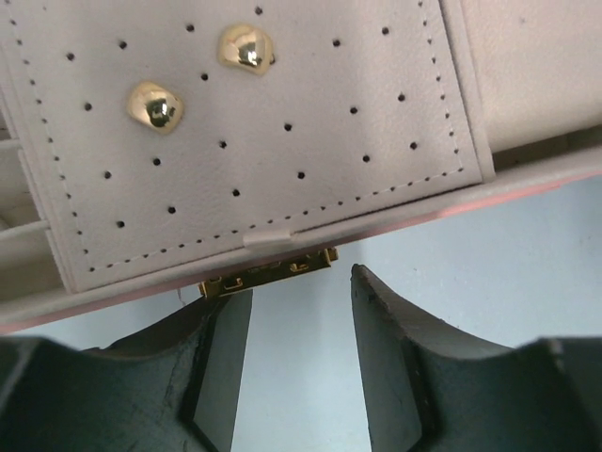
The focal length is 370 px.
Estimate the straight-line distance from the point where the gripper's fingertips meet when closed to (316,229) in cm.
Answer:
6.3

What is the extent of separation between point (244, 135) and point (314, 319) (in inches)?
4.33

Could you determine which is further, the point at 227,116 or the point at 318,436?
the point at 318,436

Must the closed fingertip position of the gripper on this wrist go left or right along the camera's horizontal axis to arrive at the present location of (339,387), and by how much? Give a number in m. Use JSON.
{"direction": "right", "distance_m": 0.019}

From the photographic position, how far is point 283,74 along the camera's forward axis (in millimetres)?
87

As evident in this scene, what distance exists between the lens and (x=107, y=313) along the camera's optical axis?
0.171m

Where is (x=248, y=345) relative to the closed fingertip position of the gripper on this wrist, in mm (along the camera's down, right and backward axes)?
(38, -25, -26)

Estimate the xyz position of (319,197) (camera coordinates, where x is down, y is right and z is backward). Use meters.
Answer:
(-0.008, 0.004, -0.089)

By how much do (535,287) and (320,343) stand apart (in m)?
0.108

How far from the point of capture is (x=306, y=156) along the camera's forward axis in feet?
0.291

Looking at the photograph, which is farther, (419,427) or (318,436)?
(318,436)

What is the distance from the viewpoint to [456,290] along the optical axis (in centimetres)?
17.4

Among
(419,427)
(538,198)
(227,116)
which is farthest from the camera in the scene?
(538,198)

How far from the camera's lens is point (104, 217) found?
87mm

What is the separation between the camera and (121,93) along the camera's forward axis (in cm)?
8.5

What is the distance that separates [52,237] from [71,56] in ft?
0.141

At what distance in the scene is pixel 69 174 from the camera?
0.282 ft

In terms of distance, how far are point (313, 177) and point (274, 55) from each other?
0.030 metres

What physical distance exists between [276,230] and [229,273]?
1.7 cm

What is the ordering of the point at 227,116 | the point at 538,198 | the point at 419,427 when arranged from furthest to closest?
1. the point at 538,198
2. the point at 227,116
3. the point at 419,427

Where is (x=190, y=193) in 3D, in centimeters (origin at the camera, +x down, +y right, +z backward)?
(-0.8, -2.7, -8.8)

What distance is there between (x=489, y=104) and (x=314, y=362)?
13.5 cm

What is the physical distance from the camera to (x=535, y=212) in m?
0.172

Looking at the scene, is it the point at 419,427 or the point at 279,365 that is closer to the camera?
the point at 419,427

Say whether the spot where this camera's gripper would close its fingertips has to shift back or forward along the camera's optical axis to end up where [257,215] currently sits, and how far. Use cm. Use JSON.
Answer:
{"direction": "back", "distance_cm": 6.1}

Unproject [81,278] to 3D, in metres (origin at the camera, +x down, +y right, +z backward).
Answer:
(0.012, -0.053, -0.087)

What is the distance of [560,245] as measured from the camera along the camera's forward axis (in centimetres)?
17.4
